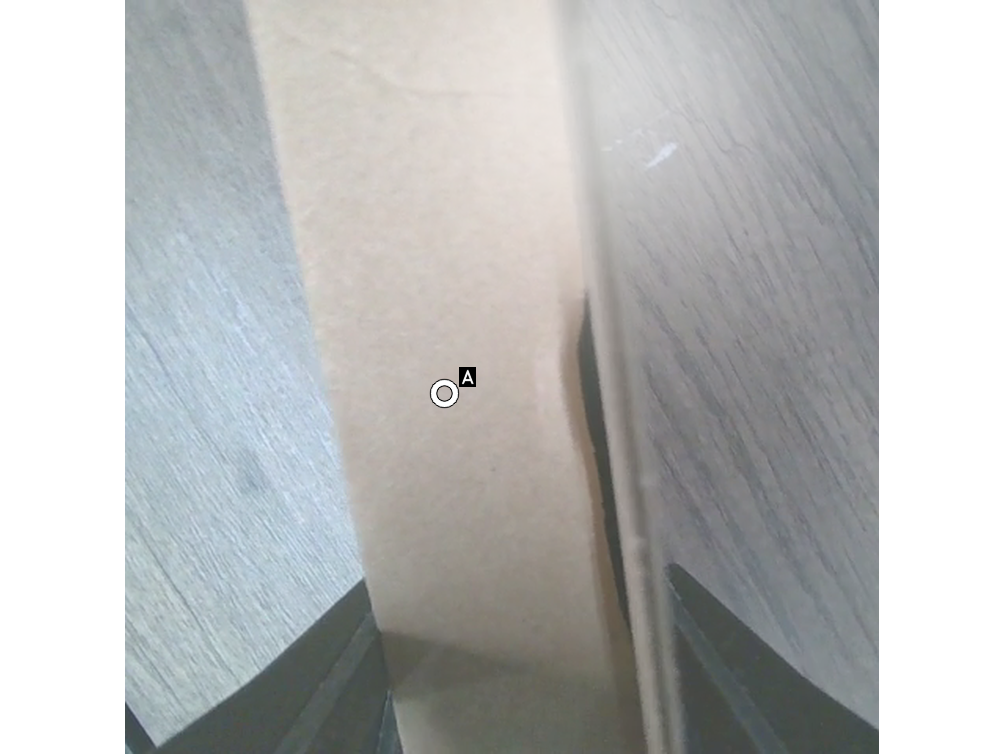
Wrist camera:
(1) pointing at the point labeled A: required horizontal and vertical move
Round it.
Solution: 1cm left, 4cm up
